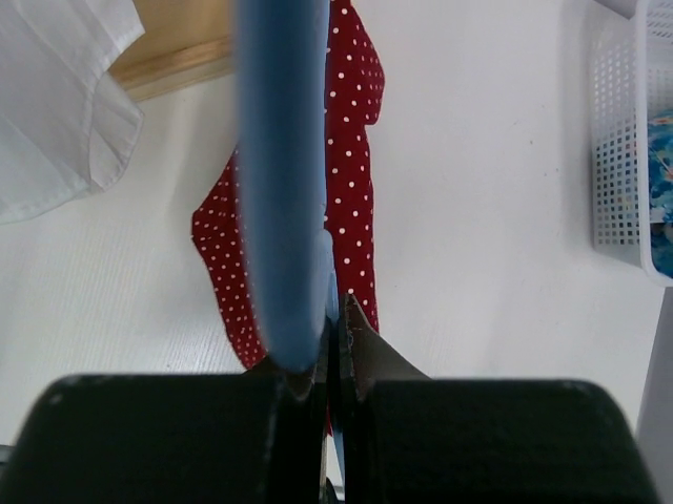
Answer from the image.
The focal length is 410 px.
Could you estimate how far point (420, 195) is from the camera in m?
0.489 m
Along the viewing direction, how far away is point (385, 161) in m?
0.477 m
I want the one farther from the camera, point (443, 102) or point (626, 320).
point (626, 320)
